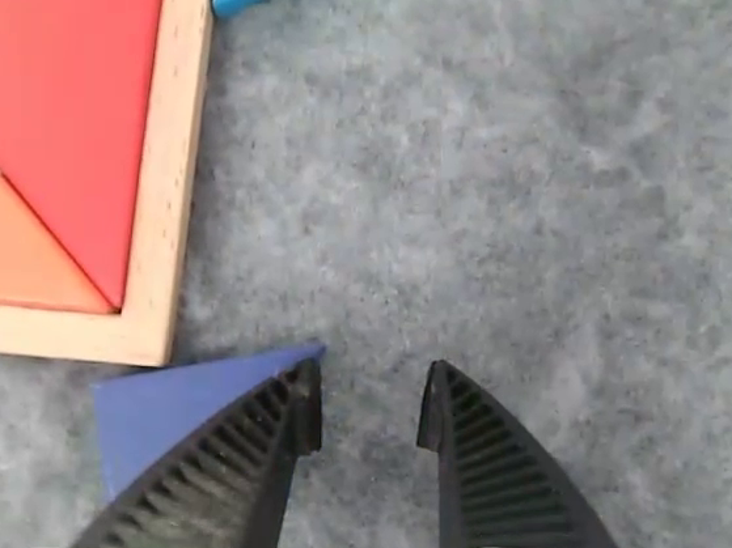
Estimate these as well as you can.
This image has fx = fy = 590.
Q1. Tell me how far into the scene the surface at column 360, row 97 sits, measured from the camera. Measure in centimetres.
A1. 13.7

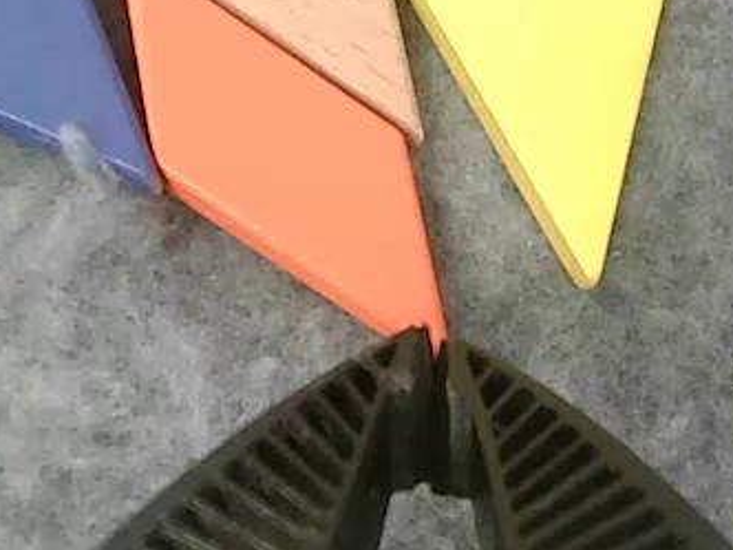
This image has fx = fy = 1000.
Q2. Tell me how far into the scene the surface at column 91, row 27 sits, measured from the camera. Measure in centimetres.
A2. 13.9

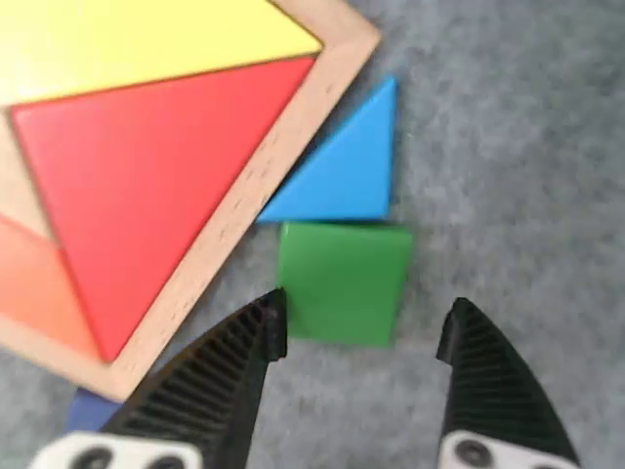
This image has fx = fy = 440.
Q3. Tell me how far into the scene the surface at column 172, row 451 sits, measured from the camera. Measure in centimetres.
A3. 7.3

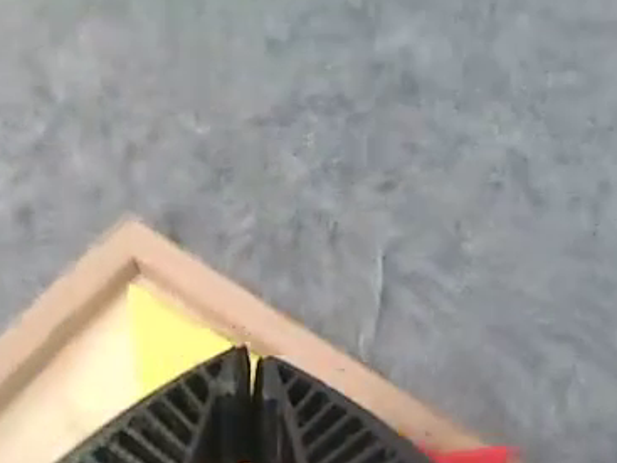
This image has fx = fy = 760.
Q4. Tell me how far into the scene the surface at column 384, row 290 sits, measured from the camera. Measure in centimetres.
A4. 20.4

